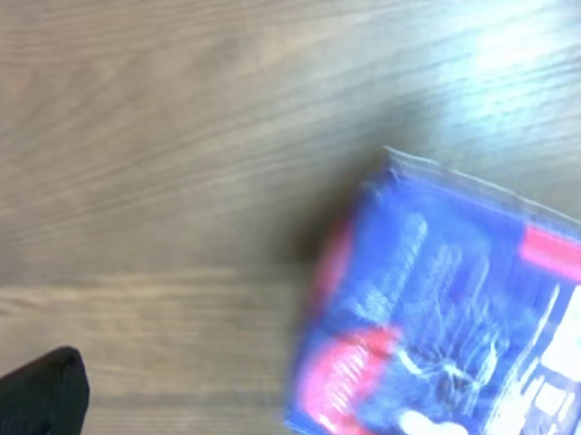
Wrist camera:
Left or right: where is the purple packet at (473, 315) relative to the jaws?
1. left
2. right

2

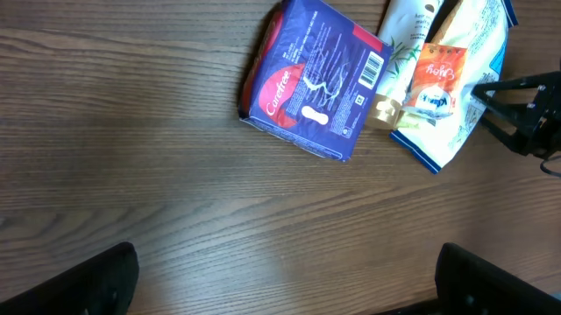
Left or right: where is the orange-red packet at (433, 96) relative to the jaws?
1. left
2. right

2

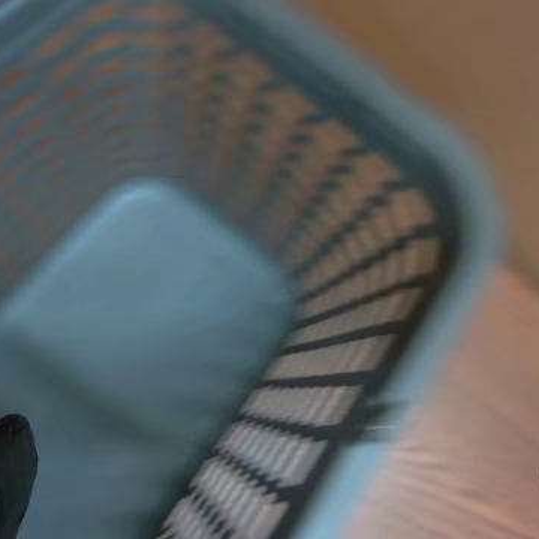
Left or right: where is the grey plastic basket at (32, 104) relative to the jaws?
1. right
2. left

2

